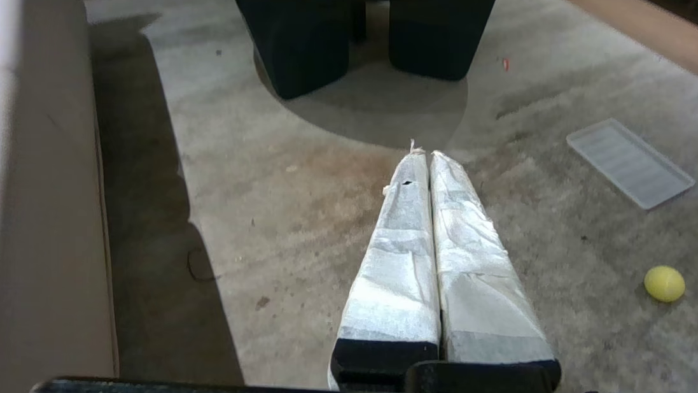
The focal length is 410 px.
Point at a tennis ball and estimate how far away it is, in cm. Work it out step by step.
Location: (663, 278)
Edges: (652, 296), (677, 270)
Span in the image = √((677 − 652)² + (296 − 270)²) = 36 px
True span ≈ 6.6 cm
Distance = focal length × true span ÷ span in the image = 410 × 6.6 ÷ 36 = 75.2 cm
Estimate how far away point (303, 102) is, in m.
1.174
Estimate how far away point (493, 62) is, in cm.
133.4
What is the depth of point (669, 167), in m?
1.032
